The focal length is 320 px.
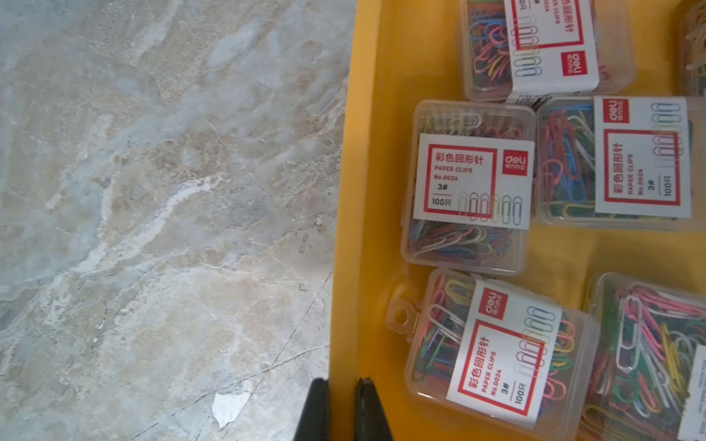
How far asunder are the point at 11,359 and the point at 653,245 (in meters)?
0.326

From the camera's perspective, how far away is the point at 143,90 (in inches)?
6.71

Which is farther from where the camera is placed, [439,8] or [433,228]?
[439,8]

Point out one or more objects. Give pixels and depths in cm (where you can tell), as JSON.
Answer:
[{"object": "paper clips", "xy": [469, 188], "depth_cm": 14.1}, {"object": "storage box", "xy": [367, 135]}]

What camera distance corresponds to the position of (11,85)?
169 millimetres

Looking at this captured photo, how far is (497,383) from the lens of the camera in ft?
0.435

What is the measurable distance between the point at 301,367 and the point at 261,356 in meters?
0.021

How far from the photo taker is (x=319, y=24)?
174mm

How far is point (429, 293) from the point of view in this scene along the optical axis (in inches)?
5.50

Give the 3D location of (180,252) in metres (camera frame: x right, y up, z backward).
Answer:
(-0.091, -0.016, -0.161)

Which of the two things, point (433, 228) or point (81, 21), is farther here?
point (81, 21)

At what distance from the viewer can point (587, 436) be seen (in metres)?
0.143

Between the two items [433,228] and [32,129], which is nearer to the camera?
[433,228]

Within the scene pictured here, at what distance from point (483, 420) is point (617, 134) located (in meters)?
0.127

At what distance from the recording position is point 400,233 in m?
0.152

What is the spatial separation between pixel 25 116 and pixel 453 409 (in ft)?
0.873

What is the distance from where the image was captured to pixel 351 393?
79 mm

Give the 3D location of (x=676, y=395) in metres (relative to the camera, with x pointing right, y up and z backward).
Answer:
(0.128, -0.065, -0.132)
